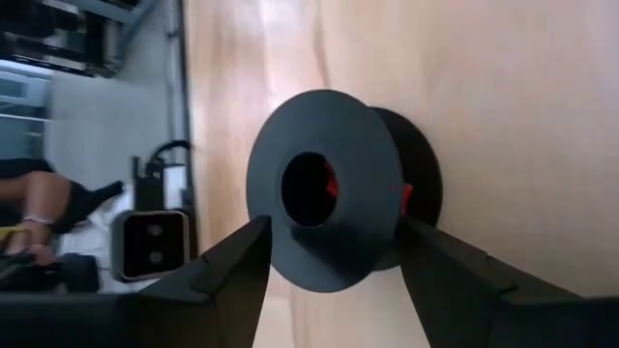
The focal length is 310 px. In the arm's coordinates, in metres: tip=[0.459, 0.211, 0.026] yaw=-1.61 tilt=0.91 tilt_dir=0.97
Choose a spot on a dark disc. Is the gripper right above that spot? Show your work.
Dark disc: at (334, 231)
Going straight down, the gripper lands at: (338, 224)
Offset right in the image ≈ 0.006 m
Offset up in the image ≈ -0.001 m
Image right, in the arm's axes = (cos(yaw), sin(yaw)) = (cos(-1.61), sin(-1.61)) = (-0.039, -0.999)
Image up, in the arm's axes = (-sin(yaw), cos(yaw)) = (0.999, -0.039)
Move = offset right × image right + offset up × image up = 0.006 × (-0.039, -0.999) + (-0.001) × (0.999, -0.039) = (-0.001, -0.006) m
Target = tip + move = (0.459, 0.211) + (-0.001, -0.006) = (0.458, 0.205) m
Distance to move = √((-0.001)² + (-0.006)²) = 0.006 m
Lined up (within 0.02 m)? 0.006 < 0.02, so yes
